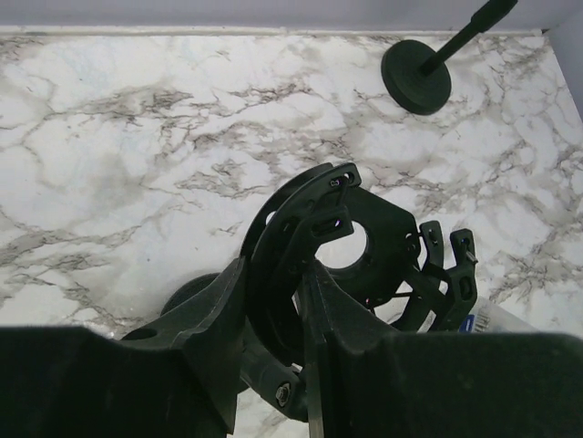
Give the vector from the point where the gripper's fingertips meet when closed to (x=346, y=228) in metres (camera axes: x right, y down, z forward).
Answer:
(0.028, -0.017, 0.001)

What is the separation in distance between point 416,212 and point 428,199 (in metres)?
0.03

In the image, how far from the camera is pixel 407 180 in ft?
1.49

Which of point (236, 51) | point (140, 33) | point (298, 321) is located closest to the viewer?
point (298, 321)

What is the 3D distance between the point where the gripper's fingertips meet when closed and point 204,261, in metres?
0.21

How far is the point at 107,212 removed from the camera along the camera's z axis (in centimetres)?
32.1

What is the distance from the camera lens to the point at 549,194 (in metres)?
0.55

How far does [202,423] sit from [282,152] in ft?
1.14

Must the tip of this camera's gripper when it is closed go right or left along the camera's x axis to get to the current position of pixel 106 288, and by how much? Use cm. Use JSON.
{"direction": "left", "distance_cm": 15.6}

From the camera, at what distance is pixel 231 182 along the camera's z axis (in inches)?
14.52

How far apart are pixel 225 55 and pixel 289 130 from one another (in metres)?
0.11

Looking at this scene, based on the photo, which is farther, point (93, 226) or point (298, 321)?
point (93, 226)

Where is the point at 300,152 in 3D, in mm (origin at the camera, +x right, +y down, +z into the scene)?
(7, -80, 406)

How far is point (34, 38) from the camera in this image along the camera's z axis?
33.0cm

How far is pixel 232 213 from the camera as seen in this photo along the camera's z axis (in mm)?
363

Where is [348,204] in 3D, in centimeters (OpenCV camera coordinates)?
(2.6, -0.9, 17.0)

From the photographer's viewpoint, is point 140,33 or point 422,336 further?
point 140,33

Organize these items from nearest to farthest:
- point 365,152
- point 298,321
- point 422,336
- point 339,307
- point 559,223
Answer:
1. point 422,336
2. point 339,307
3. point 298,321
4. point 365,152
5. point 559,223

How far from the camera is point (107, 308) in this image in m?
0.30

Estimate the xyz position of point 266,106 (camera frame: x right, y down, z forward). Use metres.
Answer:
(-0.031, -0.132, 0.404)

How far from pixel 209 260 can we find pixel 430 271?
22.4 centimetres

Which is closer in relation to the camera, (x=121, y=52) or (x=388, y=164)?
(x=121, y=52)

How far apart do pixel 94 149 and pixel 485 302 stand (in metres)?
0.48

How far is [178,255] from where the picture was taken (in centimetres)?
33.4

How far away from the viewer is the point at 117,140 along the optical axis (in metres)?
0.34

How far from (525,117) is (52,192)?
0.66 meters

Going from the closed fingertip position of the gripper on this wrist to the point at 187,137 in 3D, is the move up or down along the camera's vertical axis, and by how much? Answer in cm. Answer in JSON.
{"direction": "up", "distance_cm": 10.6}
